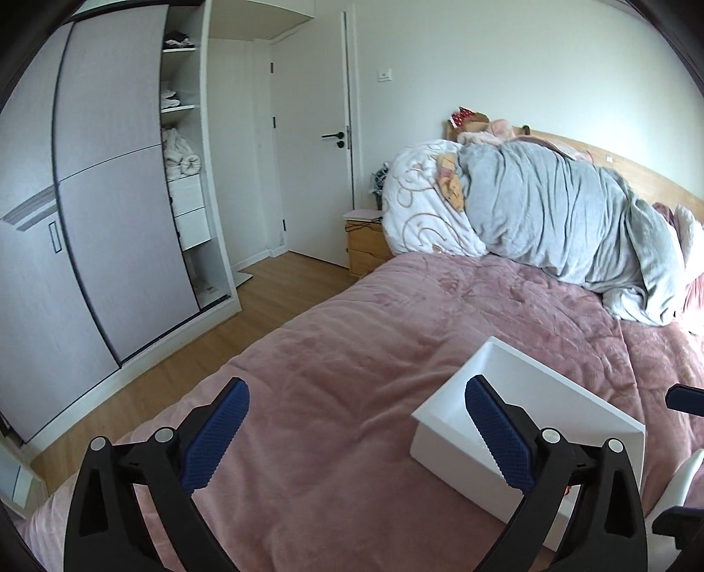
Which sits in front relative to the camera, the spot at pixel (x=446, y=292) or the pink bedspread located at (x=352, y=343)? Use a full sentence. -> Looking at the spot at pixel (x=446, y=292) and the pink bedspread located at (x=352, y=343), what sits nearer the lens is the pink bedspread located at (x=352, y=343).
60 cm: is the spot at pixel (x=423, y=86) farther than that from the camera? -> Yes
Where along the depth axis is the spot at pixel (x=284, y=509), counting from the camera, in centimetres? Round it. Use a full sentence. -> Seen from the camera, the spot at pixel (x=284, y=509) lies at a depth of 22 cm.
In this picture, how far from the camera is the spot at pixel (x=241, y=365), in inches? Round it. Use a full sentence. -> The spot at pixel (x=241, y=365) appears at a camera distance of 15 in.
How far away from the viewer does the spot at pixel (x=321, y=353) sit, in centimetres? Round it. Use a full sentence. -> The estimated depth of the spot at pixel (x=321, y=353) from the camera is 40 cm.
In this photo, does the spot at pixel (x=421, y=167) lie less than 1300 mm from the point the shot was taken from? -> Yes
